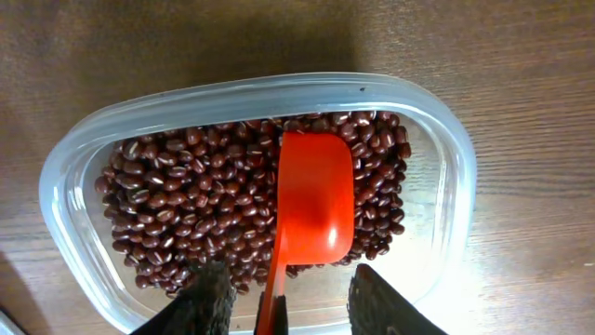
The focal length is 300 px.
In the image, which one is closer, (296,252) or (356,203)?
(296,252)

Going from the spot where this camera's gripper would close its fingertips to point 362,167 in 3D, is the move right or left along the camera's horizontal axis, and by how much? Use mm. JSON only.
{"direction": "right", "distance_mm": 30}

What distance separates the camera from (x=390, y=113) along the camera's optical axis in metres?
0.12

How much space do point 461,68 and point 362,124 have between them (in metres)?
0.08

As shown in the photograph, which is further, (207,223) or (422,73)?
(422,73)

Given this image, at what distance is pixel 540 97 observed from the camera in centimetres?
17.2

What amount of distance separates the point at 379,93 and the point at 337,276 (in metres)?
0.17

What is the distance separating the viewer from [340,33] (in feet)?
0.51

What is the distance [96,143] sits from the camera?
102 millimetres

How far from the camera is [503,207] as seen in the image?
203 mm

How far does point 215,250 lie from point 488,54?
0.572ft

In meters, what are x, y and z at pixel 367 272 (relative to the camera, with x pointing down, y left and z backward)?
(0.029, -0.020, -0.084)

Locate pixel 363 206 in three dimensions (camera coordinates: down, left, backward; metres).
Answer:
(0.019, -0.033, -0.144)

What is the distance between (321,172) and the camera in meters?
0.12

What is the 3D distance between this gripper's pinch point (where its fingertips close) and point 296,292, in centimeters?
14.9

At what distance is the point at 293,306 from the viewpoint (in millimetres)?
237

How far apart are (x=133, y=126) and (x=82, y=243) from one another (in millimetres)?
57

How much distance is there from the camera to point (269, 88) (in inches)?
3.77

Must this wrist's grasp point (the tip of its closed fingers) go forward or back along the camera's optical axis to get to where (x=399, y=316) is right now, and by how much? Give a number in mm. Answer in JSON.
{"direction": "back", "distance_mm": 33}

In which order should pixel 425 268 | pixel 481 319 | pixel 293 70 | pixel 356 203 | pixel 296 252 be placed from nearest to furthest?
pixel 296 252 < pixel 356 203 < pixel 293 70 < pixel 425 268 < pixel 481 319

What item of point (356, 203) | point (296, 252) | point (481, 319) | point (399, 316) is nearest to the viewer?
point (399, 316)

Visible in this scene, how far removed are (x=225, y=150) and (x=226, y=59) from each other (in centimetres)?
5.9

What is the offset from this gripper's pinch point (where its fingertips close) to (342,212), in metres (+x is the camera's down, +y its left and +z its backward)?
(-0.017, -0.018, -0.021)

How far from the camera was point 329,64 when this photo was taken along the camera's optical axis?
0.530ft

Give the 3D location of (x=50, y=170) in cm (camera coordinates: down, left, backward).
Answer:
(0.1, 8.4, -10.3)

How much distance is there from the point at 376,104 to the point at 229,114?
0.05 m
